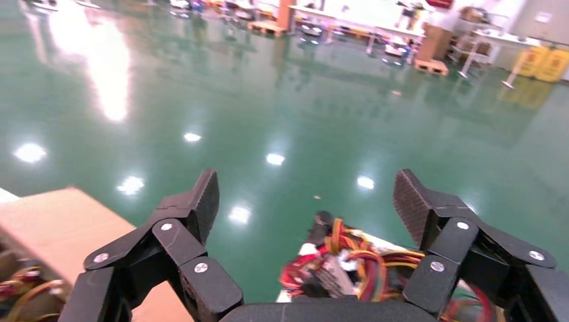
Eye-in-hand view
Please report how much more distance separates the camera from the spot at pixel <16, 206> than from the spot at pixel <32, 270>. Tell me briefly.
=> That's about 4.0 inches.
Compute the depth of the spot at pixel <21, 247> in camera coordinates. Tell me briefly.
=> About 15.0 inches from the camera.
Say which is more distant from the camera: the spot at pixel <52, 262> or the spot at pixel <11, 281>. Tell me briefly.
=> My answer is the spot at pixel <52, 262>.
